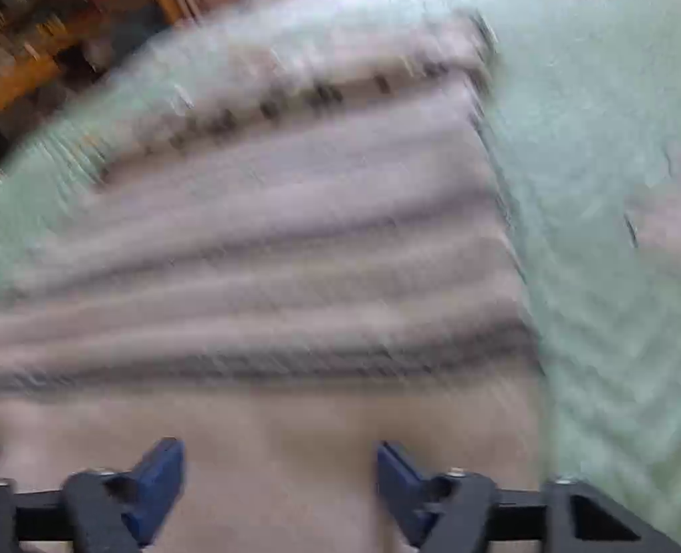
Taking pixel column 252, row 204 as the reference, pixel column 23, row 101 is farther away by 158.9 cm.
Along the camera's viewing axis, pixel column 115, row 451 is 18.7 cm out.
The Euclidean distance from pixel column 23, row 101 to pixel column 602, row 212 measures 244.3 cm.
The distance between the lens and pixel column 631, row 371 is 15.5 cm.
Pixel column 281, row 111 appears at a camera distance of 41.2 cm.
